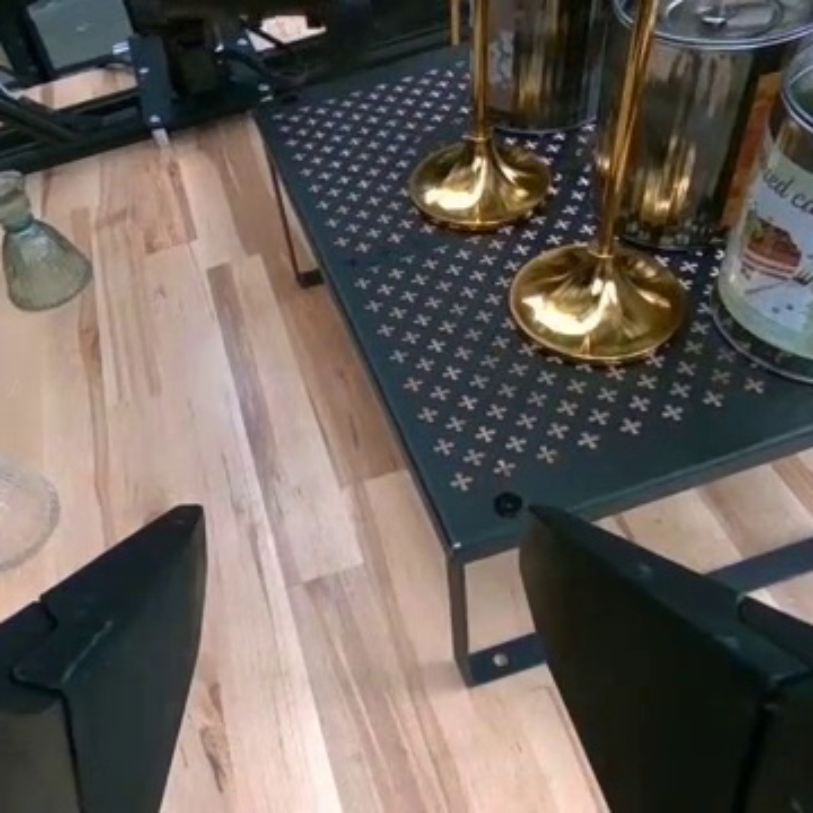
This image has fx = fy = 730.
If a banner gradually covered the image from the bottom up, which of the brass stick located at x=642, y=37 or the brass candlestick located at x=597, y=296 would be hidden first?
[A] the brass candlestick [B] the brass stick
A
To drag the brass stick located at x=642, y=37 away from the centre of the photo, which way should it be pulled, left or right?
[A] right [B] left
A
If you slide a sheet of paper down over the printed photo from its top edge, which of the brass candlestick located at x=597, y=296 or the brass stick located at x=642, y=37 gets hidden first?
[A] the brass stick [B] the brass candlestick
A
